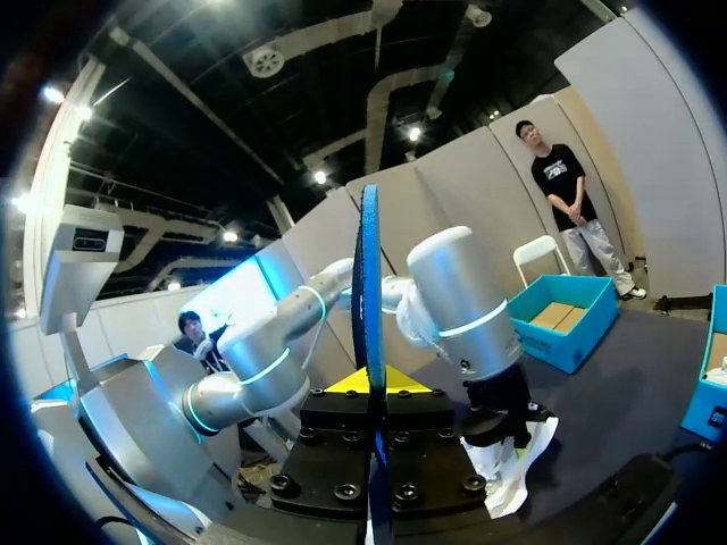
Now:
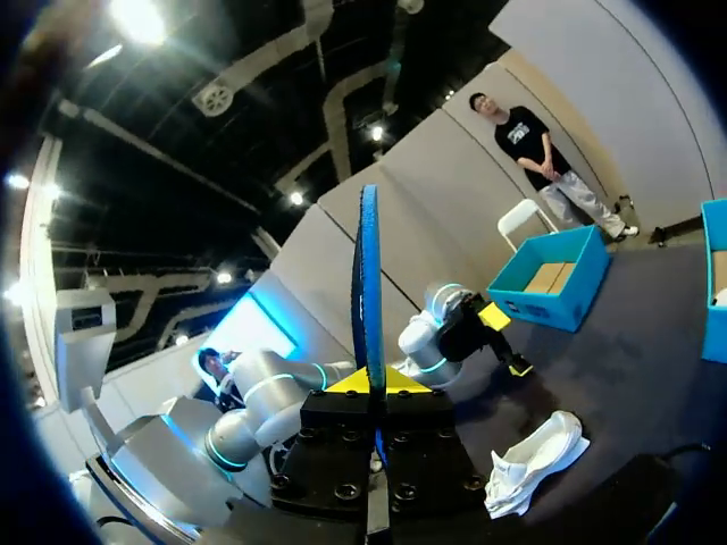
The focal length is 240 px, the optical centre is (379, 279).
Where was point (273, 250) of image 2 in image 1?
[285, 221]
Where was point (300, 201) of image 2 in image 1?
[323, 181]
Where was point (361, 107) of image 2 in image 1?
[406, 105]
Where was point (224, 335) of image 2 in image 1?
[218, 292]
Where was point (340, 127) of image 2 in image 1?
[380, 119]
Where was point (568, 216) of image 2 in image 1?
[584, 262]
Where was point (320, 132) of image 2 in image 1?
[360, 119]
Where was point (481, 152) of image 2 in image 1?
[515, 179]
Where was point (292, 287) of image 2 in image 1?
[298, 263]
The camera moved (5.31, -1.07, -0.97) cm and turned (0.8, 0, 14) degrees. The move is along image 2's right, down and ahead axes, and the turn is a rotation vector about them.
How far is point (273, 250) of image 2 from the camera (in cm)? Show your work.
Same point in image 1: (285, 221)
Lens distortion: too large to triangulate
Depth by eye ≈ 534.2 cm
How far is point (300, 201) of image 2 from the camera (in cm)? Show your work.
Same point in image 1: (323, 181)
Lens distortion: too large to triangulate
Depth by eye ≈ 552.9 cm
